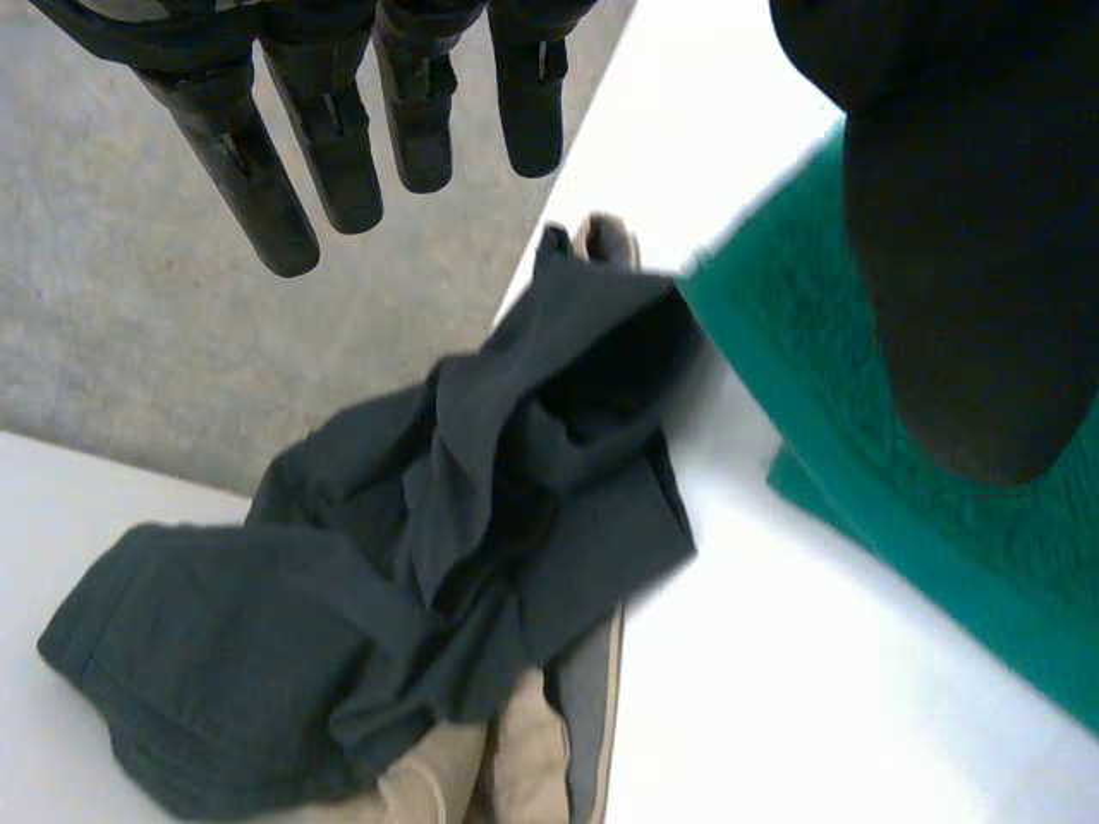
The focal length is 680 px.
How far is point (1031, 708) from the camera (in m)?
0.138
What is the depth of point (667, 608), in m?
0.252
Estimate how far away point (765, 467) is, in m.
0.232
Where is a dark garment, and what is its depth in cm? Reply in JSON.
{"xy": [471, 515], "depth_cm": 28.8}
